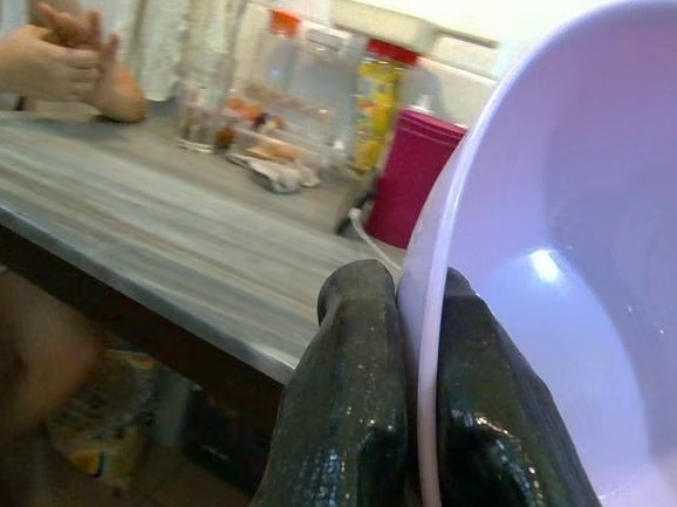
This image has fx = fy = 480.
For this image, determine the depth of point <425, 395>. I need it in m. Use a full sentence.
The depth of point <425, 395> is 0.062 m.
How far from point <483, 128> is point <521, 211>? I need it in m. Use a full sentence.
In the real scene, point <521, 211> and point <483, 128> are separated by 0.061 m, point to point.
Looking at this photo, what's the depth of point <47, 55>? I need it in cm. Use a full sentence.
In camera coordinates, point <47, 55> has a depth of 55.4 cm.
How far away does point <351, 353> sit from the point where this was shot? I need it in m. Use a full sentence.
Point <351, 353> has a depth from the camera of 0.060 m.
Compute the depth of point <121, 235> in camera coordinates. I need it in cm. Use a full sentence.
The range from the camera to point <121, 235> is 41.1 cm.
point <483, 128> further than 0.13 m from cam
no
